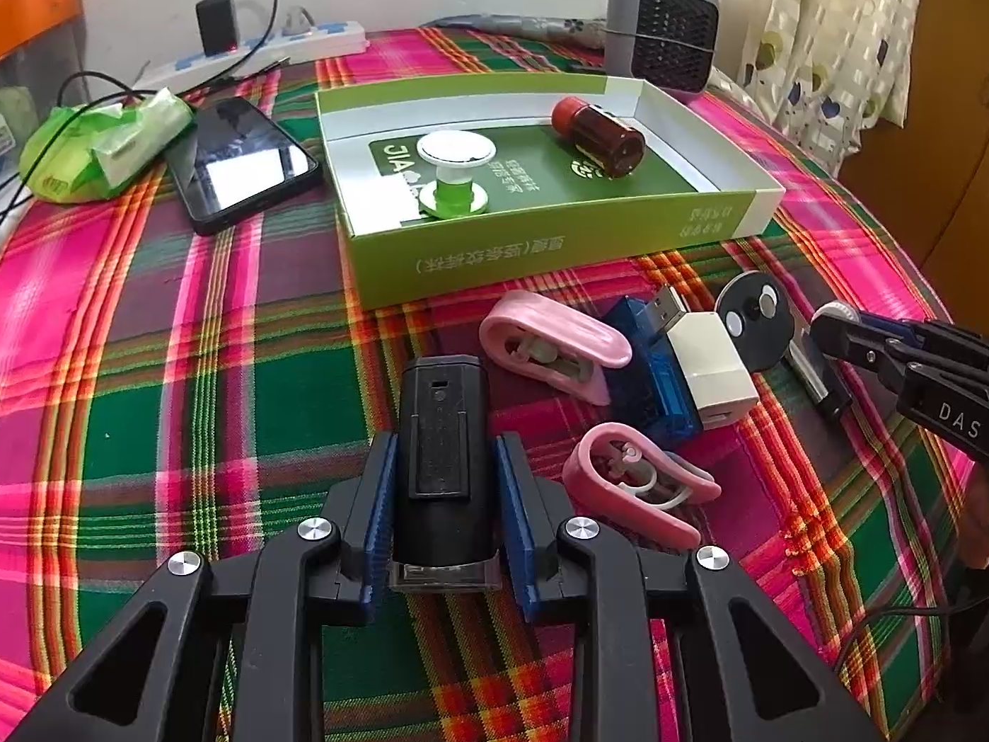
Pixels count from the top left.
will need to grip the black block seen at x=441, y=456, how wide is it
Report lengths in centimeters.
Around 2.4 cm across.

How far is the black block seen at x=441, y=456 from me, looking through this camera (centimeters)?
I'd say 10.5 cm.

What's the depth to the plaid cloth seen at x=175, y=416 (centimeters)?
Depth: 13.2 cm.

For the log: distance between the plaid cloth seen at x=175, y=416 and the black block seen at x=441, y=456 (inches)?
Estimated: 3.8 in.

